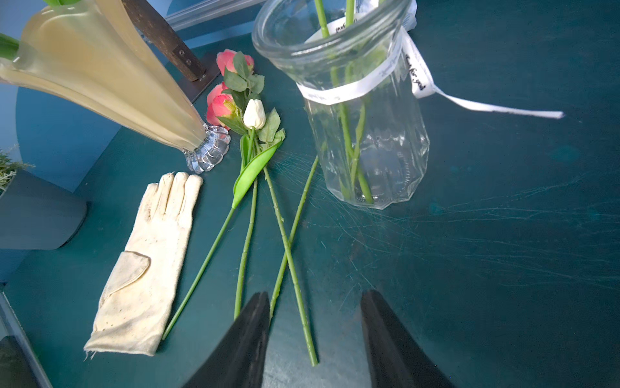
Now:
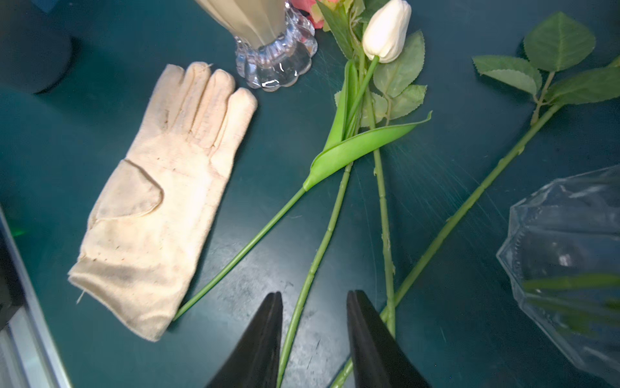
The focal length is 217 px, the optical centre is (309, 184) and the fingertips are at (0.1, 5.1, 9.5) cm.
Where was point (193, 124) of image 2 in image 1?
[166, 208]
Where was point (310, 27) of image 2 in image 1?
[224, 130]
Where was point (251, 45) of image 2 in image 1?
[189, 150]
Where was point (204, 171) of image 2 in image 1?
[175, 230]
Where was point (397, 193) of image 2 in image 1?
[282, 184]
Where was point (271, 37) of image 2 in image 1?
[199, 142]
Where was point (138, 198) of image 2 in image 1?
[133, 269]
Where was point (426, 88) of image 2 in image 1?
[283, 129]
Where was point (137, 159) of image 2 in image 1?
[132, 247]
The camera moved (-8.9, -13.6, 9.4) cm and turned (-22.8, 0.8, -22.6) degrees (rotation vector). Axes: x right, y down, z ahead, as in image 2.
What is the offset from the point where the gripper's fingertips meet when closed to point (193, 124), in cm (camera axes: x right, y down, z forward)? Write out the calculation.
In image 1: (166, 208)
Lens distortion: small, but non-square pixels can throw off triangulation
Depth by eye ~ 23.9 cm
Right of the camera ~ -12.8 cm
Down from the camera ~ -6.2 cm
Offset = (right, down, depth) - fingertips = (-12.8, -6.2, 23.9) - (0.1, 5.1, 9.5) = (-12.9, -11.3, 14.4) cm
Between the fingers? no
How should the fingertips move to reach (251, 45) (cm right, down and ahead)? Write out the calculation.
In image 1: (189, 150)
Lens distortion: small, but non-square pixels can throw off triangulation
Depth by eye ~ 20.7 cm
Right of the camera ~ -5.6 cm
Down from the camera ~ -12.3 cm
Offset = (right, down, depth) - fingertips = (-5.6, -12.3, 20.7) - (0.1, 5.1, 9.5) = (-5.7, -17.4, 11.2) cm
Between the fingers? no
